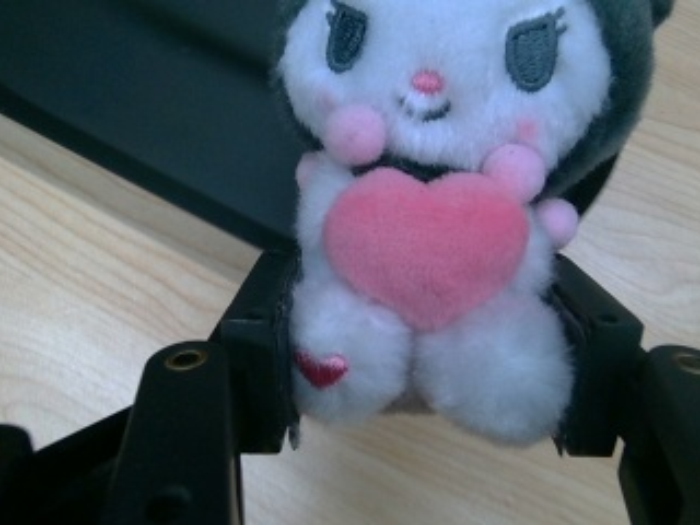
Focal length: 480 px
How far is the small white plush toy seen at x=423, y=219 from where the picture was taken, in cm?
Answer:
6.6
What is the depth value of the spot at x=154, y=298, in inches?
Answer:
7.1
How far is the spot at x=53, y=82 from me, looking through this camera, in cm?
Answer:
19.3
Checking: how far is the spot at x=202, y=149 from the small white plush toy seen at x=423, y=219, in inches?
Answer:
5.6
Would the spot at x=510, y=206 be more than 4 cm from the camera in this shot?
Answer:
yes
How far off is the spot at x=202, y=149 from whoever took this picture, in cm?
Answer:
18.7
